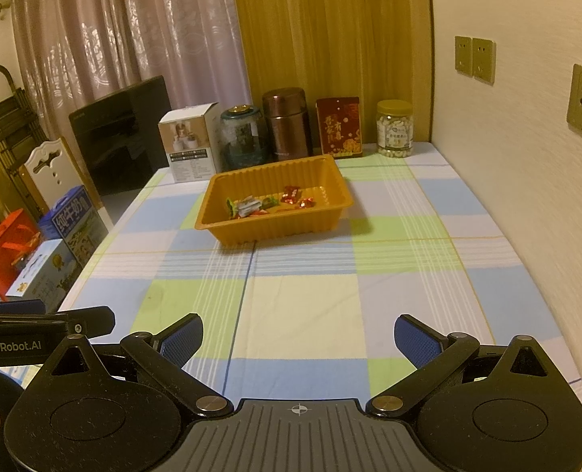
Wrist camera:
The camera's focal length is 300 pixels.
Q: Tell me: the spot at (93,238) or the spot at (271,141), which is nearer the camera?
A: Of the two, the spot at (93,238) and the spot at (271,141), the one nearest the camera is the spot at (271,141).
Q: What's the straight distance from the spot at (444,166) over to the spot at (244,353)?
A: A straight line from the spot at (444,166) to the spot at (244,353) would be 0.648 meters long.
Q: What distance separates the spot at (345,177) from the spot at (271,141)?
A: distance from the spot at (345,177) to the spot at (271,141) is roughly 0.225 meters
